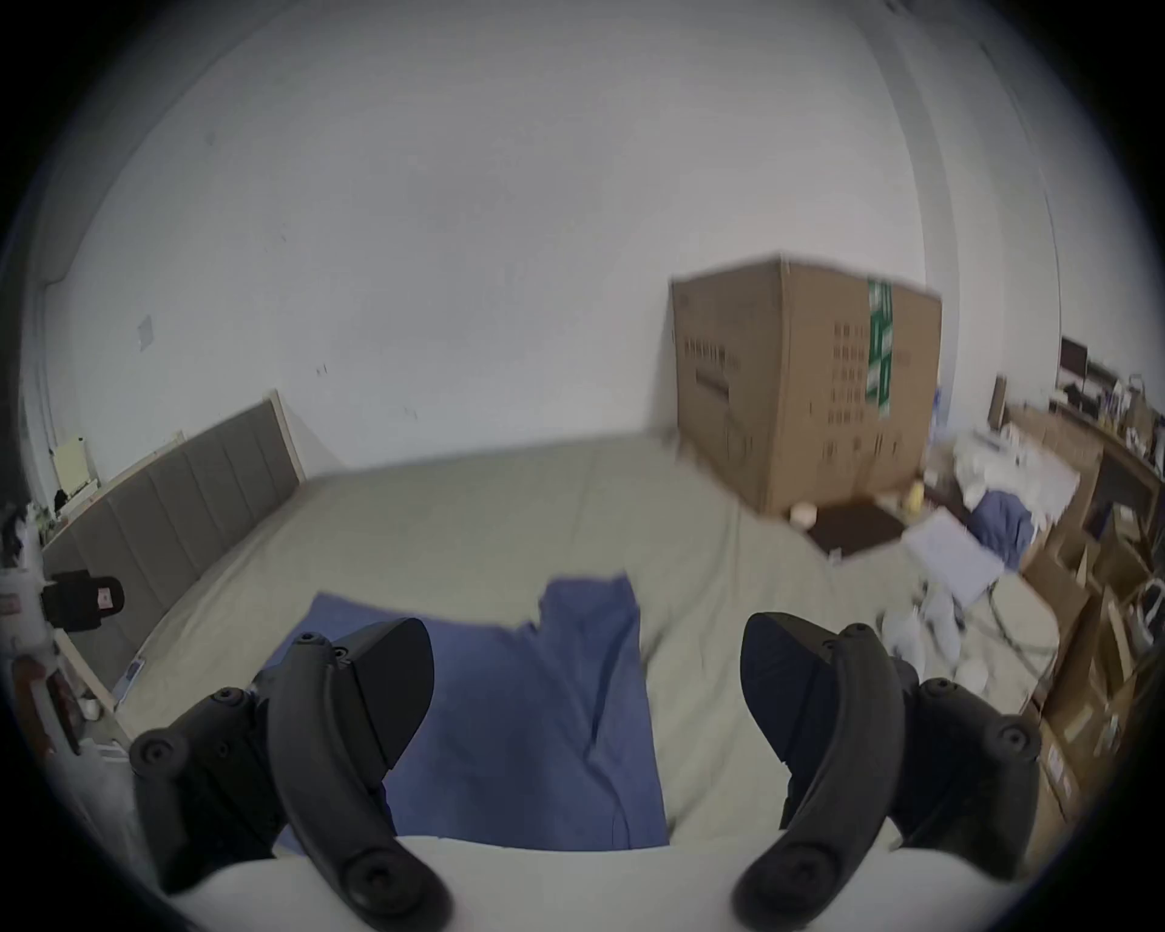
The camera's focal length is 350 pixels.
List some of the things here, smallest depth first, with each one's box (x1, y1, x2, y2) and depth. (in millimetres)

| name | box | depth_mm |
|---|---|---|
| large cardboard box | [671, 258, 941, 514] | 536 |
| dark brown flat board | [808, 499, 905, 558] | 569 |

